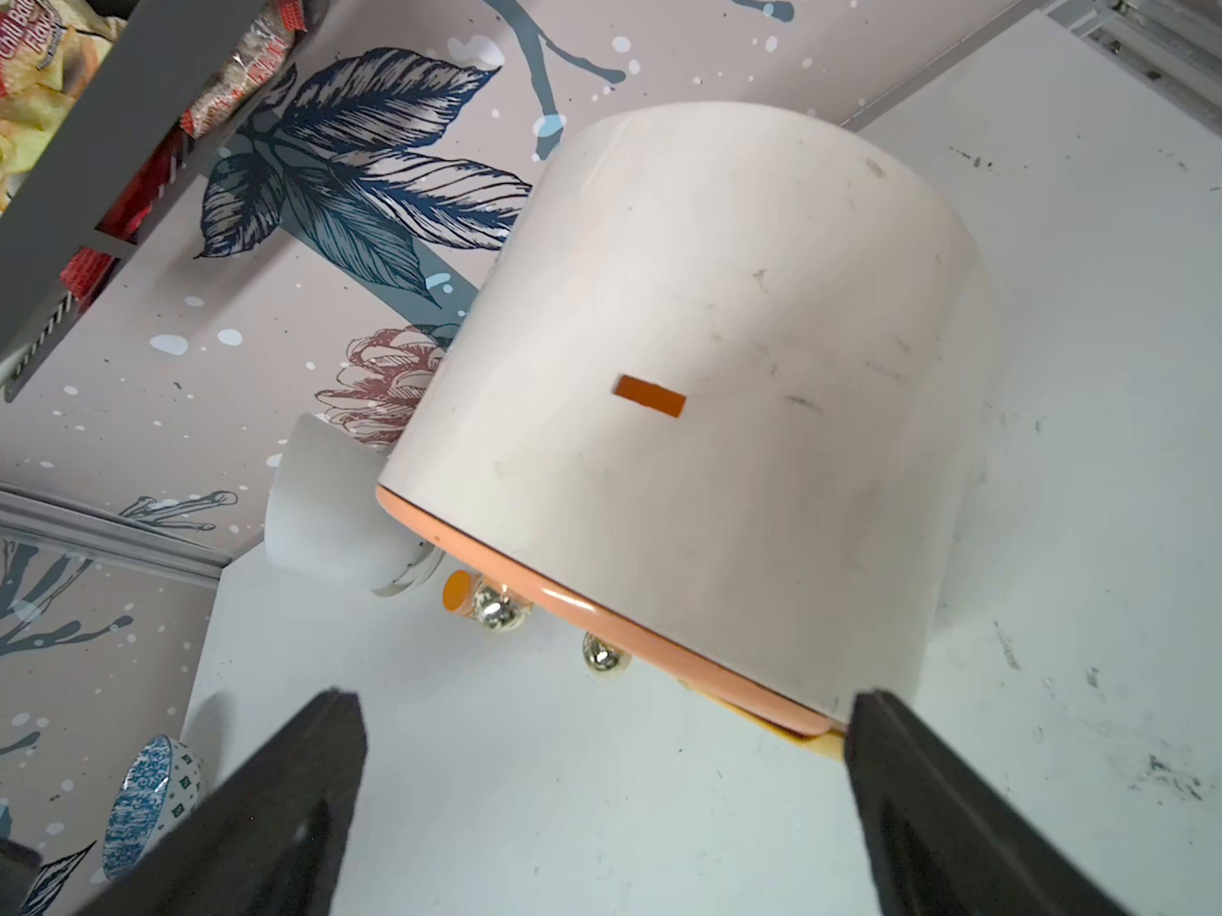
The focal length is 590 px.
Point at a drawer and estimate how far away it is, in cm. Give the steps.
Position in the image: (712, 271)
Edges: (614, 644), (875, 146)
Span in the image = sqrt((875 - 614)^2 + (644 - 146)^2) = 562 px
Real span: about 17.0 cm
Depth = focal length * real span / span in the image = 590 * 17.0 / 562 = 17.8 cm
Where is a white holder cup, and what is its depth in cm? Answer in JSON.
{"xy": [323, 499], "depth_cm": 48.9}
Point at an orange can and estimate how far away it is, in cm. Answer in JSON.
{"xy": [455, 590], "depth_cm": 50.1}
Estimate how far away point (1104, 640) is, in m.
0.274
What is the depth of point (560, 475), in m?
0.176
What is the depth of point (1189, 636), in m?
0.258
